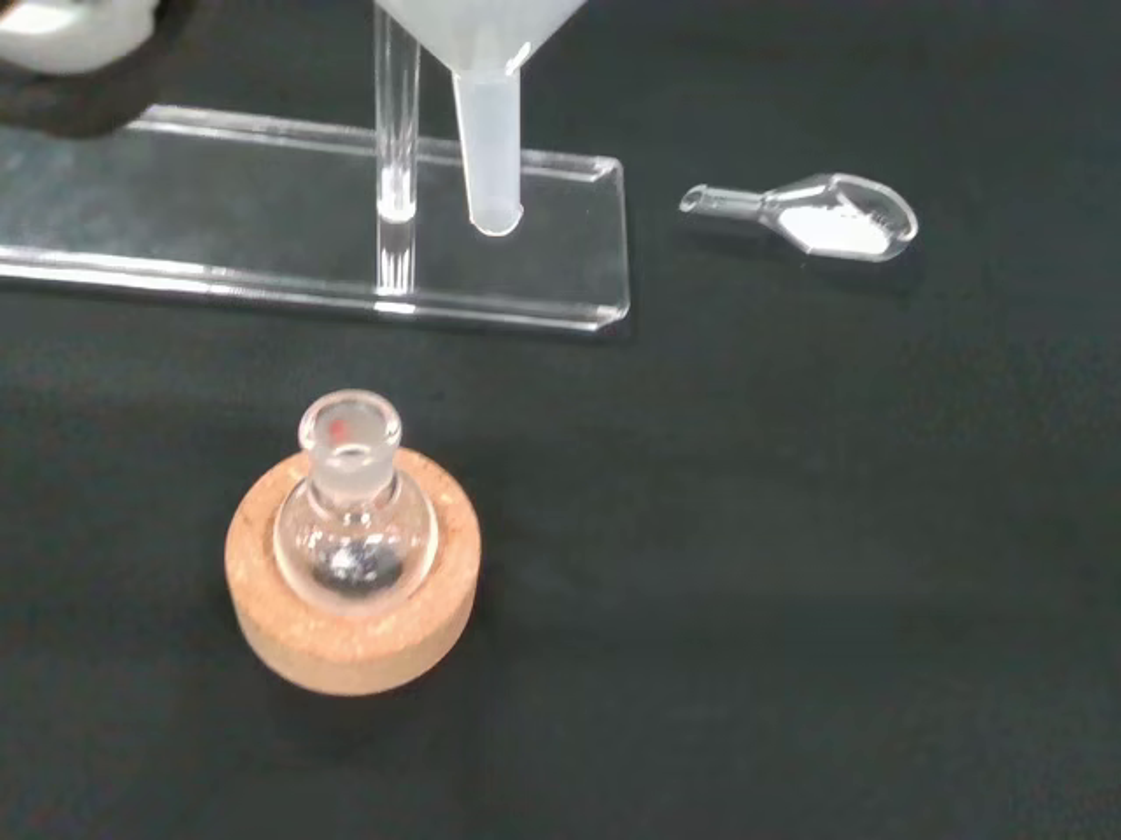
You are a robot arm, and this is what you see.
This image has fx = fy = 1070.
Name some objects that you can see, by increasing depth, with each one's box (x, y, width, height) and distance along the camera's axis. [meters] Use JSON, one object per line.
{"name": "round glass flask", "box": [273, 390, 165, 228], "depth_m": 0.314}
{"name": "clear acrylic stand", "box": [0, 9, 629, 323], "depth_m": 0.447}
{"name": "glass weighing funnel", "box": [680, 173, 238, 89], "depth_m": 0.486}

